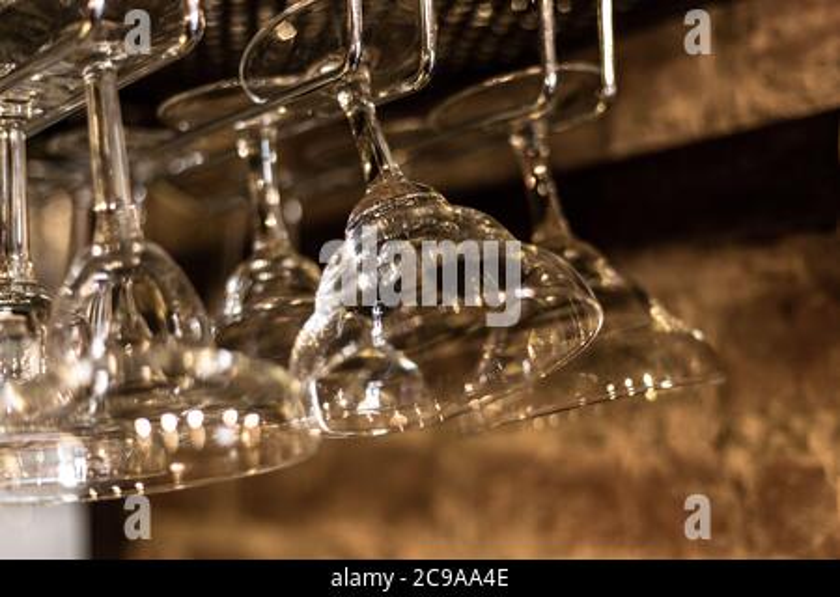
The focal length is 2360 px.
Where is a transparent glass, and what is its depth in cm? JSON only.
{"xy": [628, 321], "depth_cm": 118.5}
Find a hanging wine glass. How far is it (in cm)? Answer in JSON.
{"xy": [271, 252], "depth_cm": 118.2}
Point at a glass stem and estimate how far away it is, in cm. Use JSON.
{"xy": [109, 161], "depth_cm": 101.1}
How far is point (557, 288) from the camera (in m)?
1.01
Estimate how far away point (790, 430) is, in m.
1.45
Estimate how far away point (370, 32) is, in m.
1.08
